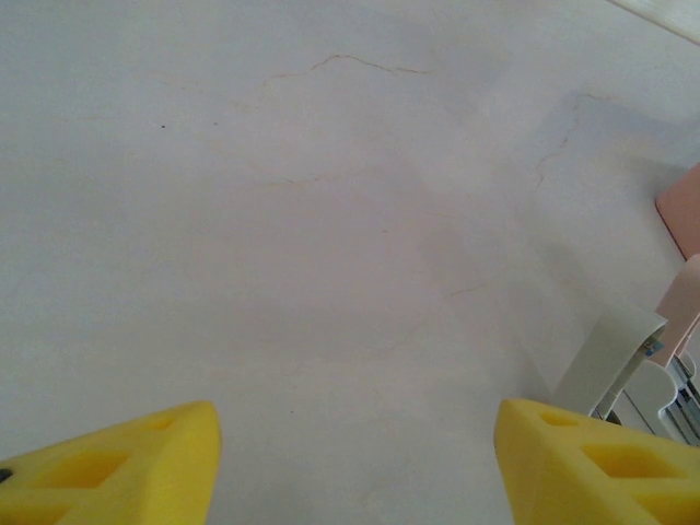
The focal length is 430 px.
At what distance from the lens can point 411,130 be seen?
0.261 metres

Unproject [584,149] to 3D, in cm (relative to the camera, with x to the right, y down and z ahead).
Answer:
(18.4, -8.8, 33.5)

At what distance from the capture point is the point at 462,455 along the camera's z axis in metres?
0.172

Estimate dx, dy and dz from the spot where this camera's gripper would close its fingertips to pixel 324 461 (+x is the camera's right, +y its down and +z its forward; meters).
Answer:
(-0.011, 0.036, 0.058)

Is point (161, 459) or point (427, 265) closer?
point (161, 459)

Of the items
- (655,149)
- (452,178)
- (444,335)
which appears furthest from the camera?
(655,149)

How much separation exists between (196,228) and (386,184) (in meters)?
0.103

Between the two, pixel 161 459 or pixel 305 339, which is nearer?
pixel 161 459

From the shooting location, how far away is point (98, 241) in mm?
158

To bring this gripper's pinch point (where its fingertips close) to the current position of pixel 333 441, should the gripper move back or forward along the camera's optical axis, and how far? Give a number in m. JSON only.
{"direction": "forward", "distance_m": 0.062}

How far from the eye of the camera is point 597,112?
0.377 metres

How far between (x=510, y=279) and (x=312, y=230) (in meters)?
0.112

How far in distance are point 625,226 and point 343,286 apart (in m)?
0.231

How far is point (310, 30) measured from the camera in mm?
271

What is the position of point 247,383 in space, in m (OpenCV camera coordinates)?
(-0.037, 0.044, 0.154)

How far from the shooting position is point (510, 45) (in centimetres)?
37.4

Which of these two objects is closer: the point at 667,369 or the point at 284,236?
the point at 284,236

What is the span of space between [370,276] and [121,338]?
0.103 m

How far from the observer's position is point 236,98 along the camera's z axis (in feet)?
0.718

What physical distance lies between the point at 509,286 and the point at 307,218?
113 mm

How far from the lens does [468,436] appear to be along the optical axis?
0.177 meters

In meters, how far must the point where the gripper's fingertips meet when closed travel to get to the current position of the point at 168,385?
0.081

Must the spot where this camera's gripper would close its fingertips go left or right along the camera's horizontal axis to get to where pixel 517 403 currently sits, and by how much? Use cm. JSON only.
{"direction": "right", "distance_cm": 3.2}

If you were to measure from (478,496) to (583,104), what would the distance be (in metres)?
0.346

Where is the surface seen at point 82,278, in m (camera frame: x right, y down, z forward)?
(-0.094, 0.006, 0.150)

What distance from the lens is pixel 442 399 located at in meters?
0.181

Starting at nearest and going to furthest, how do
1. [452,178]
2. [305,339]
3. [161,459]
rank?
[161,459], [305,339], [452,178]
